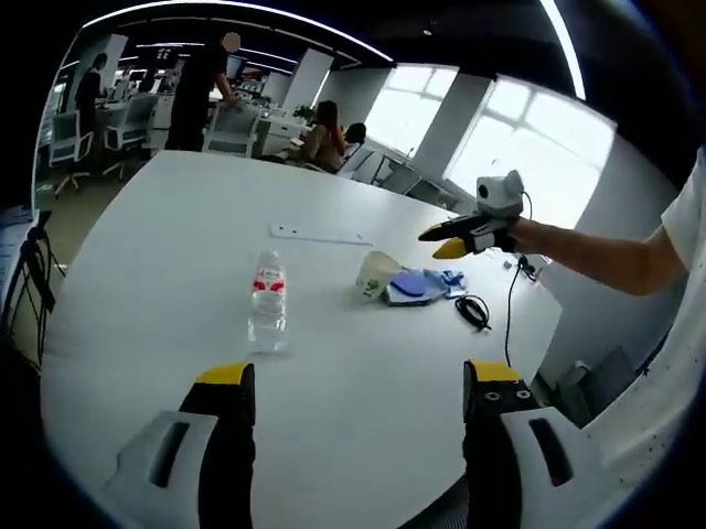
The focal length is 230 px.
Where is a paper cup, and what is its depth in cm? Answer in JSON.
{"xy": [378, 269], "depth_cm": 42.1}
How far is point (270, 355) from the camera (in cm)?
28.0
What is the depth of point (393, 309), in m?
0.47
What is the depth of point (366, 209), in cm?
89.9
